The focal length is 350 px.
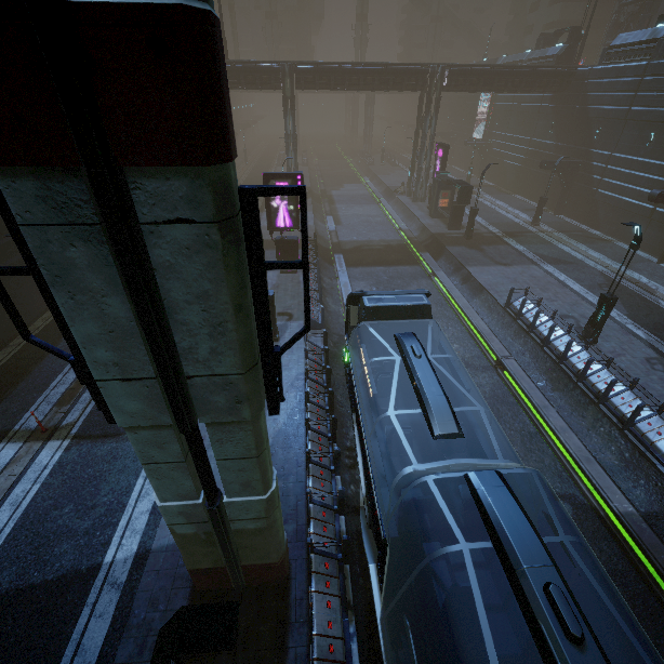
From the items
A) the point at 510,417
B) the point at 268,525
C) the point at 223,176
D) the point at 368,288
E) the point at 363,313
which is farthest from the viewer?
the point at 368,288

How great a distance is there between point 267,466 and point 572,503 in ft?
34.9

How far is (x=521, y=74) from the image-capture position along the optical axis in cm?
3125

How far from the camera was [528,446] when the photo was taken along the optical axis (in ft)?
42.4

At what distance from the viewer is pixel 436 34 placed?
6448 cm

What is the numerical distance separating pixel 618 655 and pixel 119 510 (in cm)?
1291

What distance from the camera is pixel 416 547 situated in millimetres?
6909

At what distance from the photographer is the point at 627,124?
27.0 metres

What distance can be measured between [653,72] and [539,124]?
1307 centimetres

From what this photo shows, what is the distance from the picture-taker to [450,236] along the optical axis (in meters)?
28.8

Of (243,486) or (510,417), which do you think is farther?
(510,417)

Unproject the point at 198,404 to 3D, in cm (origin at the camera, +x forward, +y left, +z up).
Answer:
(484, 186, -101)

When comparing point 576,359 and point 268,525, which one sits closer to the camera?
point 268,525

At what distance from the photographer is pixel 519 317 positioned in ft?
59.0

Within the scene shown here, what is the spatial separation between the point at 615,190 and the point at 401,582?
113 ft

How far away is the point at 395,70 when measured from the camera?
30.4m

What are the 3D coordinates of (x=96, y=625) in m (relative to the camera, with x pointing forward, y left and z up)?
(7.67, 5.14, -6.40)

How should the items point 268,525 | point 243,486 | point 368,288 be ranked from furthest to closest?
1. point 368,288
2. point 268,525
3. point 243,486

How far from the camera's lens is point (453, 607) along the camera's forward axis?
4783 millimetres

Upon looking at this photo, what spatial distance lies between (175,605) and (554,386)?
15290mm

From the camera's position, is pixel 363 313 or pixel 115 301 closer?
pixel 115 301

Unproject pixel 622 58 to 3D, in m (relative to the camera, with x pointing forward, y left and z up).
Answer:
(27.50, -23.40, 22.03)

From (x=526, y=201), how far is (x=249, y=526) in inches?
1711
